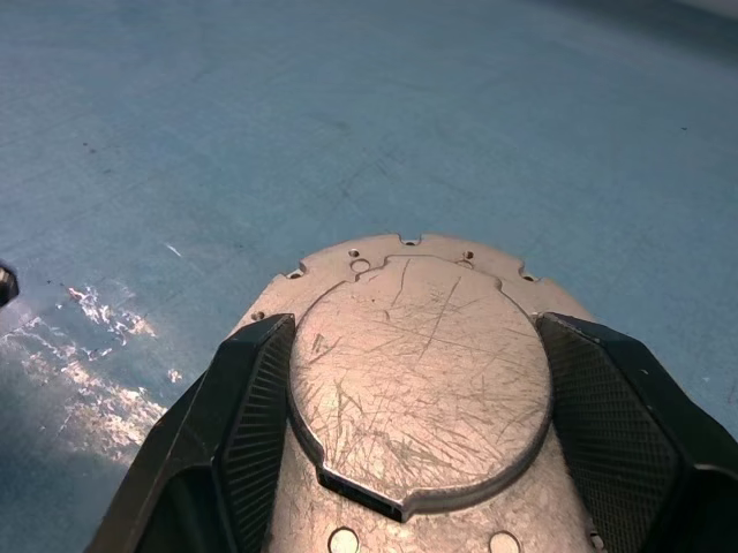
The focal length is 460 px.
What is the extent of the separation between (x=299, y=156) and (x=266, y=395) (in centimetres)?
16.5

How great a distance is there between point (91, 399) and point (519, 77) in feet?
0.99

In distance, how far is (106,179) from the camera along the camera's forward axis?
0.667 feet

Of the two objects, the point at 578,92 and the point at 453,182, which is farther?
the point at 578,92

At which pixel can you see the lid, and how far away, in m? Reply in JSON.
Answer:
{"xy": [418, 386], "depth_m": 0.090}

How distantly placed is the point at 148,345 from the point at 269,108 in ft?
0.51

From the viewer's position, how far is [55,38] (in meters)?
0.29

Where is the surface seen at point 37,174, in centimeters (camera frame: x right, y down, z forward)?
(-14.6, -4.5, 20.2)

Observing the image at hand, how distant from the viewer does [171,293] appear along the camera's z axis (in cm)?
16.3

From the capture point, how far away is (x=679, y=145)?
0.854ft

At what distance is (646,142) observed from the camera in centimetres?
26.0

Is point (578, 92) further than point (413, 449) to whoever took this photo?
Yes

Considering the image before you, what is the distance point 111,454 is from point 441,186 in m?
0.17

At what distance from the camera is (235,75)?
273 mm

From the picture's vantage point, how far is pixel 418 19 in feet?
1.16

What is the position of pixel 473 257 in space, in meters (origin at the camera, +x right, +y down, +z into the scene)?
(0.030, -0.005, 0.125)

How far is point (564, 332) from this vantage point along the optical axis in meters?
0.09

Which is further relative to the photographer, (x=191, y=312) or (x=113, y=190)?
(x=113, y=190)
